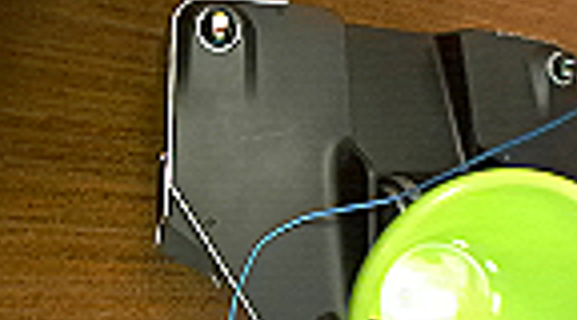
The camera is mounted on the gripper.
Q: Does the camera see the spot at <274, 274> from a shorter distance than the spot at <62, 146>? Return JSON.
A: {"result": true}
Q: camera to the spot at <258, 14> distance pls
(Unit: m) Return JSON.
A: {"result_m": 0.476}
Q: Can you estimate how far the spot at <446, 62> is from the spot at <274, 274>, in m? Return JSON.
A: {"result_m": 0.427}
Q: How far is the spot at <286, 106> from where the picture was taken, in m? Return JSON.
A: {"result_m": 0.454}
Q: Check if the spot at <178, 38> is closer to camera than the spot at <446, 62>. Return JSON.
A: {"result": true}
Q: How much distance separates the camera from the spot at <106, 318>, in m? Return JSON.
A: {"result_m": 0.588}
